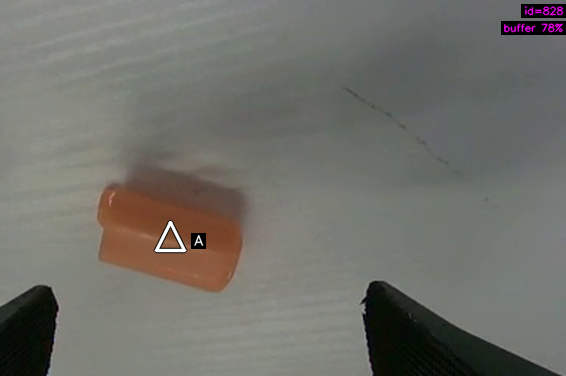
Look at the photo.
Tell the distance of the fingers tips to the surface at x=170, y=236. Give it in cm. roughly 3.1cm
